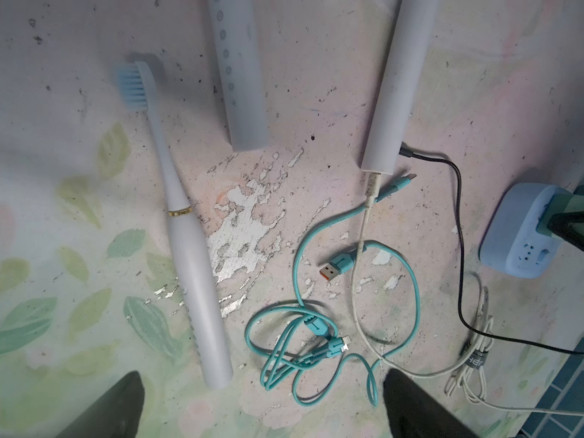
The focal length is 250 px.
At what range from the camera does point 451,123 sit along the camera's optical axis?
0.803ft

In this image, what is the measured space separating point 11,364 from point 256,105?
8.67 inches

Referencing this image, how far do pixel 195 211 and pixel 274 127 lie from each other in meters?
0.077

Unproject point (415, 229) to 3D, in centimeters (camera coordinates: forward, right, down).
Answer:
(26.3, 12.2, 1.1)

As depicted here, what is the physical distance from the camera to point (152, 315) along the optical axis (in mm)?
167

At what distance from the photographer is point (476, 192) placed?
28.7 cm

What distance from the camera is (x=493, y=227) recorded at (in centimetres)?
30.1

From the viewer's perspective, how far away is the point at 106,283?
148 mm

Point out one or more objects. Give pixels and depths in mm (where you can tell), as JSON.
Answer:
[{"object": "white cable", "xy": [371, 190]}, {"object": "grey electric toothbrush", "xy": [394, 95], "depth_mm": 190}]

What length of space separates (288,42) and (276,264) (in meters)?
0.147

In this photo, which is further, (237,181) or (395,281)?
(395,281)

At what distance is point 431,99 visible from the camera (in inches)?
8.98

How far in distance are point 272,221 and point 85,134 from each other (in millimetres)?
128

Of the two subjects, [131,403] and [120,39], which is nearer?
[131,403]

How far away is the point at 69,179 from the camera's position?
0.128 metres

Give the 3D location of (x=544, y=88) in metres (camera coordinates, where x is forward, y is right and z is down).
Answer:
(0.287, 0.247, -0.120)

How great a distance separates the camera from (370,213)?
232mm

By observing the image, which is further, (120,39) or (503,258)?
(503,258)
